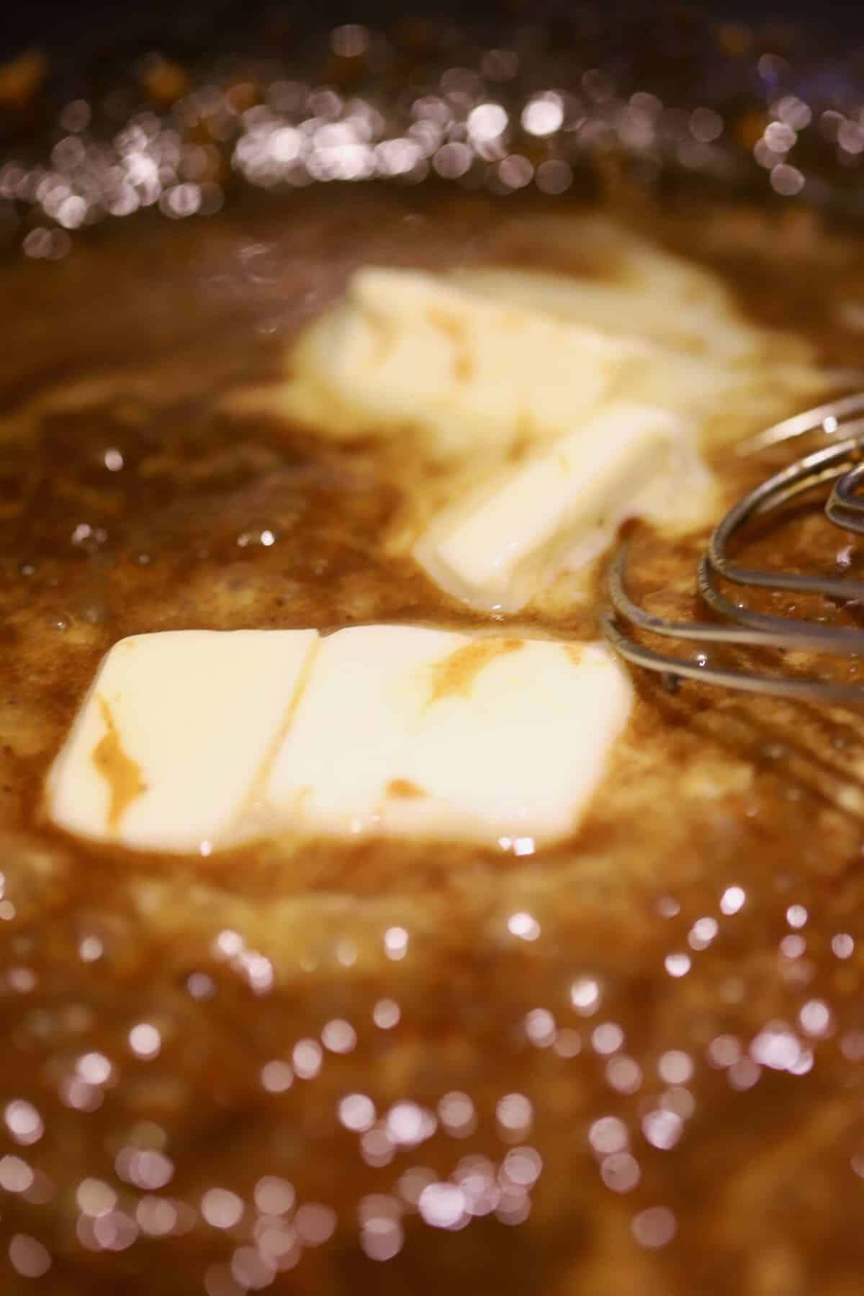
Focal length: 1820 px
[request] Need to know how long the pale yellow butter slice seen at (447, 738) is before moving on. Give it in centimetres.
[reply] around 3.5cm
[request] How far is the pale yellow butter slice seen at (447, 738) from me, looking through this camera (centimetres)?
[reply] around 18.2cm
